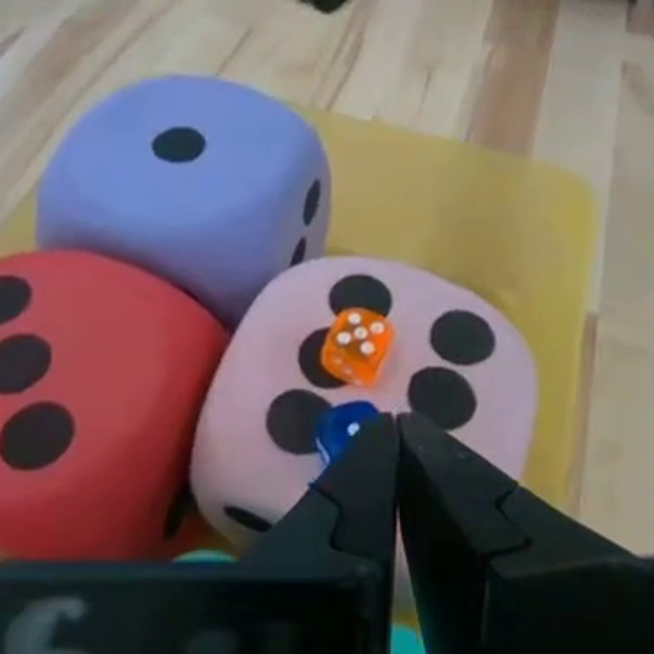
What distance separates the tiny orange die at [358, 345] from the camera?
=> 137 mm
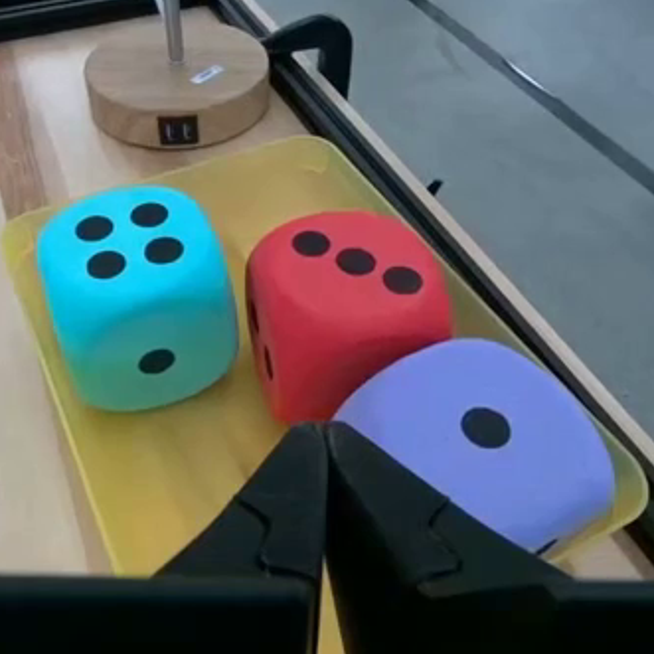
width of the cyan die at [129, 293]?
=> 78 mm
